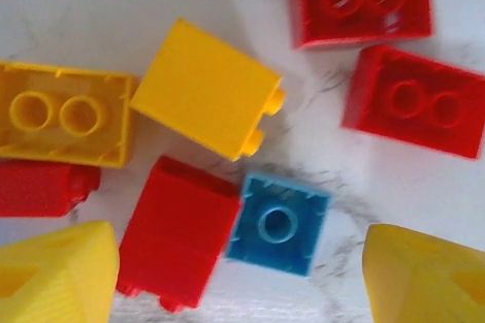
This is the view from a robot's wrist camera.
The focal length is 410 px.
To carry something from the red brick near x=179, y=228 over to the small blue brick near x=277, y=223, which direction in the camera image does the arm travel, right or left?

right

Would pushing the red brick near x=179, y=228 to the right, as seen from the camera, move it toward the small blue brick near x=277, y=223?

yes

